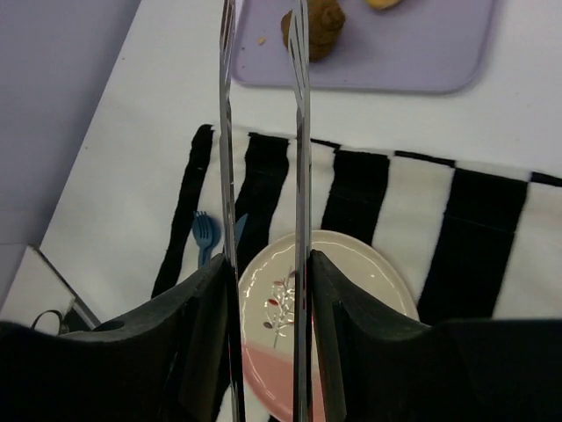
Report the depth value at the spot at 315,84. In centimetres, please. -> Approx. 40.5 cm
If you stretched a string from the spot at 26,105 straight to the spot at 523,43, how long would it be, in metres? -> Approx. 0.682 m
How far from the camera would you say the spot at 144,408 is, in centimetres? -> Approx. 6.1 cm
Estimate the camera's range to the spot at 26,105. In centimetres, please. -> Approx. 55.8 cm
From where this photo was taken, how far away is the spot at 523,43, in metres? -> Approx. 0.311 m
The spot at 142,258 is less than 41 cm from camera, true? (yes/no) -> No
